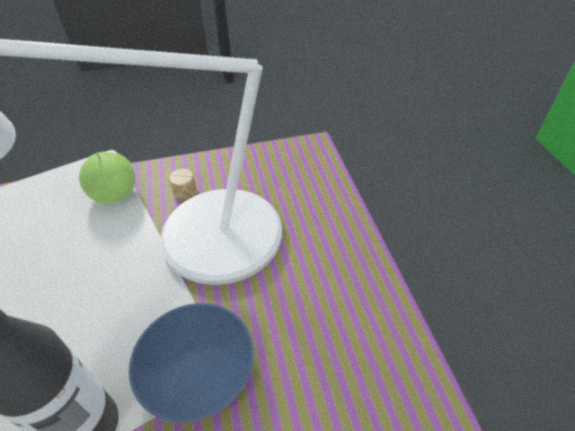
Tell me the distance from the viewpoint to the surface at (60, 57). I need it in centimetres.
34.8 centimetres
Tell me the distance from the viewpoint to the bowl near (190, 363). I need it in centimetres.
43.8 centimetres
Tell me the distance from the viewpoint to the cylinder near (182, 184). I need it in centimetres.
58.5 centimetres
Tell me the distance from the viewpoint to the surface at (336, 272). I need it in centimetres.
51.9 centimetres
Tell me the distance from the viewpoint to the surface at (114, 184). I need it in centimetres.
56.2 centimetres
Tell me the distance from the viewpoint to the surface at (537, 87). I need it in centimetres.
226.3 centimetres
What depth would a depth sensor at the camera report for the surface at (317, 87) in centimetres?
229.5 centimetres
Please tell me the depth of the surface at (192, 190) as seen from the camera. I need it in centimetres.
60.2 centimetres
